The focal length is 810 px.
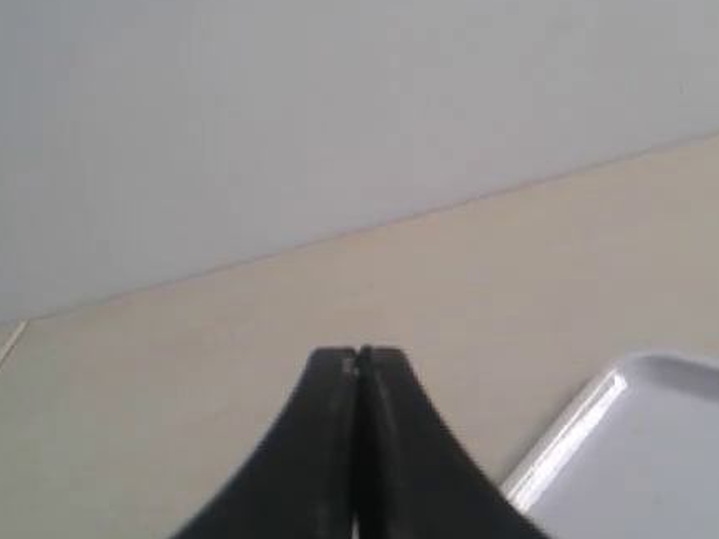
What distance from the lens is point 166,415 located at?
0.549 meters

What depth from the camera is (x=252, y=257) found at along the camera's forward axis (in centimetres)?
71.3

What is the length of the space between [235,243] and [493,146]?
0.236 m

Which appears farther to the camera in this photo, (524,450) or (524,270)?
(524,270)

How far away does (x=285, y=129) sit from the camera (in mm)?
649

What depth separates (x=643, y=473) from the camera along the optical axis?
392 millimetres

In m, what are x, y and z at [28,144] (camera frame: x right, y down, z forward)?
(-0.266, -0.101, 0.651)

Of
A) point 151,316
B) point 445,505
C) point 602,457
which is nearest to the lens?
point 445,505

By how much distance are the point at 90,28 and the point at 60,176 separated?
0.428 feet

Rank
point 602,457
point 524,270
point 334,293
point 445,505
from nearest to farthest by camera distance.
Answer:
point 445,505 → point 602,457 → point 524,270 → point 334,293

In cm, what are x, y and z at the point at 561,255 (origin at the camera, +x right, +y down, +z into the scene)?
(14.2, -1.0, 57.6)

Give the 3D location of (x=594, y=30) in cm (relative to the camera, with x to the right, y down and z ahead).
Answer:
(17.9, -18.2, 60.9)

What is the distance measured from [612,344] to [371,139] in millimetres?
268

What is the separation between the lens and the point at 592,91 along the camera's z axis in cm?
63.7

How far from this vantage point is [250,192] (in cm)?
67.9

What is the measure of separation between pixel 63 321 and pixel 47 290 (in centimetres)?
3.3

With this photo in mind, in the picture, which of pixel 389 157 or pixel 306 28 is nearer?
pixel 306 28

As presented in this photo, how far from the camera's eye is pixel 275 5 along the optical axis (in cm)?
59.3

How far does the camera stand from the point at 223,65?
0.617 meters

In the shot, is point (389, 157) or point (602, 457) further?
point (389, 157)

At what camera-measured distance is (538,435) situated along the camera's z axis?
0.435m

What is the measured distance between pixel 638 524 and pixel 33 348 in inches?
20.26

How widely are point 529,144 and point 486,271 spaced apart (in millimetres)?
135
